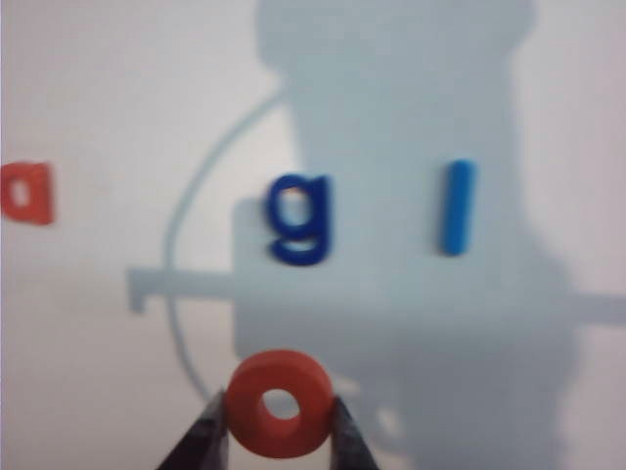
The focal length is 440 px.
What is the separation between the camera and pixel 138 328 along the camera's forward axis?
17.7 cm

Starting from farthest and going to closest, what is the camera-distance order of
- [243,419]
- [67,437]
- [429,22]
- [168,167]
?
[67,437], [168,167], [429,22], [243,419]

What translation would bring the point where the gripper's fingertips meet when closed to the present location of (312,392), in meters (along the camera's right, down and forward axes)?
(0.008, -0.002, 0.002)

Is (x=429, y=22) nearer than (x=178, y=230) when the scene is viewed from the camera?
Yes

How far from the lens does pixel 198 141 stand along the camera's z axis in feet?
0.515

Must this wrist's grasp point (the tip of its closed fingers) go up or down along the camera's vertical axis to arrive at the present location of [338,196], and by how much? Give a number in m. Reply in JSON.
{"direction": "up", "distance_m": 0.050}

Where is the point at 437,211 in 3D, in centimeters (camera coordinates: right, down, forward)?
(4.1, -0.8, 15.3)

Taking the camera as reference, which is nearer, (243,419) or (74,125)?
(243,419)

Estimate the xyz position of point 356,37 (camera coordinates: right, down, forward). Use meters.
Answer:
(0.012, -0.063, 0.143)

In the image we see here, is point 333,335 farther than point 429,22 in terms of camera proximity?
Yes

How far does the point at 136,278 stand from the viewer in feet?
0.564

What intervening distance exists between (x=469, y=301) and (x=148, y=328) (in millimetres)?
123

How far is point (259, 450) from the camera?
10.3 centimetres

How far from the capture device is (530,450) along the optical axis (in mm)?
170

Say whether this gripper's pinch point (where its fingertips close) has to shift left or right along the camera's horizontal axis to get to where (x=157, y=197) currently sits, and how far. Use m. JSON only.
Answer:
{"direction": "left", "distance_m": 0.050}

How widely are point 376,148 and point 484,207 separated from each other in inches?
1.64

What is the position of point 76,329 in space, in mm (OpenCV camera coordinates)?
(-98, 39, 180)

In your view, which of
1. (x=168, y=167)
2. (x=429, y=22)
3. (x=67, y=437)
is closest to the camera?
(x=429, y=22)

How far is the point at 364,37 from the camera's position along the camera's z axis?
0.143m

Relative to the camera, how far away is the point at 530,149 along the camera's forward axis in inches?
5.71

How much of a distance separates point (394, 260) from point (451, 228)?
23mm

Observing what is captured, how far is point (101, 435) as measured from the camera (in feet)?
0.628

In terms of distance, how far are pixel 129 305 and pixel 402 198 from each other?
0.113 meters

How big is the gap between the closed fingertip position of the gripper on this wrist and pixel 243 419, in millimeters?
11

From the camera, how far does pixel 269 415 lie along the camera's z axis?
0.342 feet

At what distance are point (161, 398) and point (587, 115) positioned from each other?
187 mm

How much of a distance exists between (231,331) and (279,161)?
0.225ft
